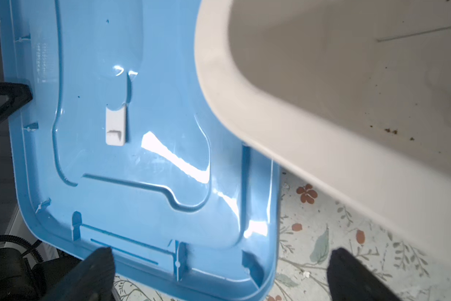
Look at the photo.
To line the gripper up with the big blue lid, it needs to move 5.6 cm to the left.
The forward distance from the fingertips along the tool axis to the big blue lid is 7.5 cm.
